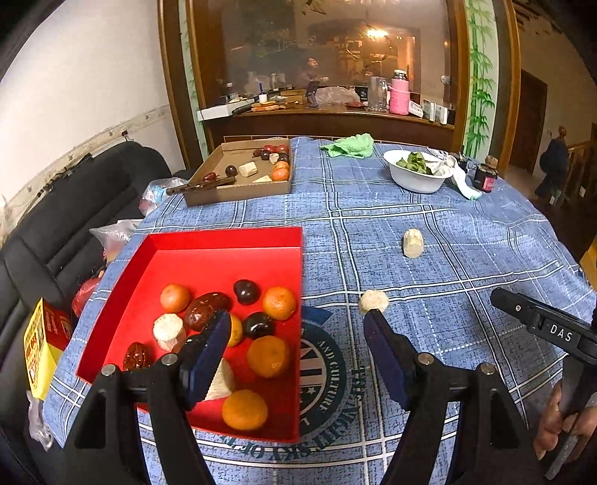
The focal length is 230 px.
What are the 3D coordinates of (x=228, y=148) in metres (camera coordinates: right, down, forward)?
(-0.206, -0.304, 0.607)

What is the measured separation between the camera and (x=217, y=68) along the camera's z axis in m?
0.920

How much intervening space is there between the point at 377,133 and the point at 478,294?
0.761 meters

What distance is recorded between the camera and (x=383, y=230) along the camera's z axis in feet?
1.044

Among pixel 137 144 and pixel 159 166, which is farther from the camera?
pixel 159 166

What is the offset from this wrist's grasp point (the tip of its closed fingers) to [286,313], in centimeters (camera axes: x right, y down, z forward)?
(-1.1, 2.4, 7.8)

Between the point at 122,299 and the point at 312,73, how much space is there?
114.0 centimetres

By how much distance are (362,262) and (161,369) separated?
0.249 meters

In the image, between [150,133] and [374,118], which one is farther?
[150,133]

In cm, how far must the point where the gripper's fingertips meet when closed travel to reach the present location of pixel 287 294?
8.4

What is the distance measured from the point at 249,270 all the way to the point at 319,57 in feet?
3.474

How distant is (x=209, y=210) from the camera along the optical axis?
383mm

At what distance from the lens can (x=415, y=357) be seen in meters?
0.071

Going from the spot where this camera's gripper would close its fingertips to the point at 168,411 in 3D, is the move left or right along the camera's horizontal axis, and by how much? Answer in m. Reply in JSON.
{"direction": "left", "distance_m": 0.037}

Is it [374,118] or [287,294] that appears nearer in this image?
[287,294]

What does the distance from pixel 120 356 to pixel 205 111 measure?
1.135 meters

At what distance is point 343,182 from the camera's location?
1.455 ft

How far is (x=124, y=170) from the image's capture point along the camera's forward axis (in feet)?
2.861

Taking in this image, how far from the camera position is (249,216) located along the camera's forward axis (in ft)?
1.199

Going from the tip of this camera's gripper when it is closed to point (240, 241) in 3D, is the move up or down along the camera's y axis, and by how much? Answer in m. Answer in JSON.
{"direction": "up", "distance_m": 0.047}

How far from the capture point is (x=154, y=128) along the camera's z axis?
1.152 metres

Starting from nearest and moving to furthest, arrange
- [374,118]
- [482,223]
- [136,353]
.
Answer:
[136,353] < [482,223] < [374,118]

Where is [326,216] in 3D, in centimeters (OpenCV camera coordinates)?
(4.4, -5.4, 34.8)

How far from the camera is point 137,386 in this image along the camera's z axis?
5.7 centimetres

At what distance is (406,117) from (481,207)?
533 mm

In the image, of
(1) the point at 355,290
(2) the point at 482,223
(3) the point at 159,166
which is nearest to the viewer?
(1) the point at 355,290

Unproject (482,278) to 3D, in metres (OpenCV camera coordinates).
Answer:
(0.249, 0.036, 0.234)
